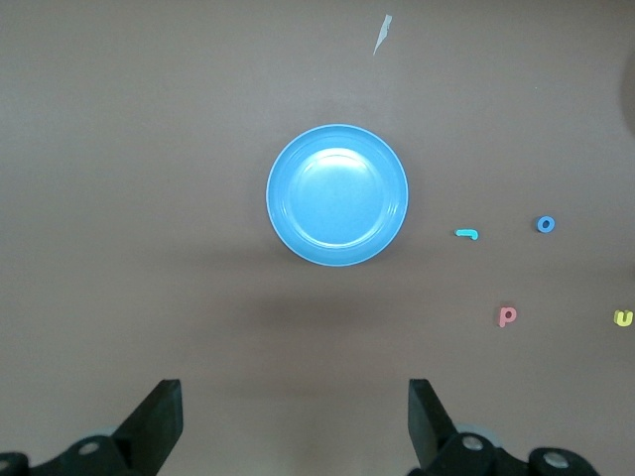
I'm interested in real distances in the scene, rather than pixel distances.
Compute the norm of the vector from point (367,451) to point (223,385). Reply in plain English.
=> Between point (367,451) and point (223,385), the distance is 26.1 cm.
Give me the depth of point (589,71). Reply in plain English.
=> The distance between the camera and point (589,71) comes out to 53.2 cm.
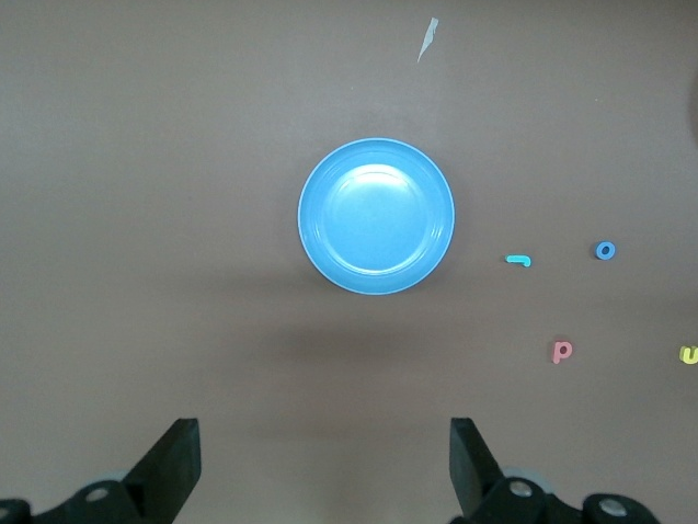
Compute the norm of the vector from point (4,353) to point (492,325). Reply in plain English.
=> Between point (4,353) and point (492,325), the distance is 67.9 cm.
Give me the depth of point (492,325). Reply in plain English.
=> The distance between the camera and point (492,325) comes out to 58.3 cm.
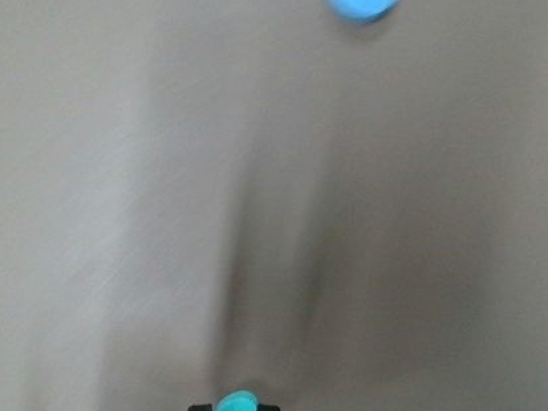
Compute the norm of the vector from point (437,98) to point (17,334). Reply in plain English.
=> Between point (437,98) and point (17,334), the distance is 17.0 cm.
Give me the depth of point (28,332). Reply in plain English.
=> The distance between the camera and point (28,332) comes out to 17.6 cm.
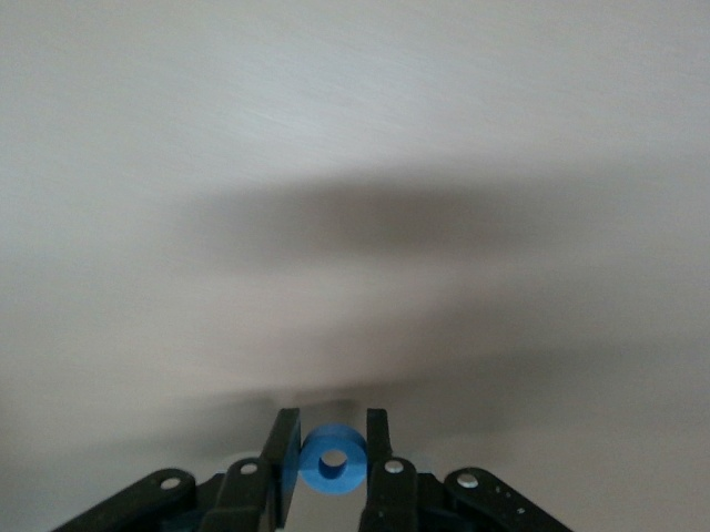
Compute the norm of the vector from point (402,140) to point (253,512). Reply in plain English.
=> Between point (402,140) and point (253,512), the distance is 11.7 cm.
Give me the depth of point (213,182). Reply in plain English.
=> The distance between the camera and point (213,182) comes out to 15.2 cm.
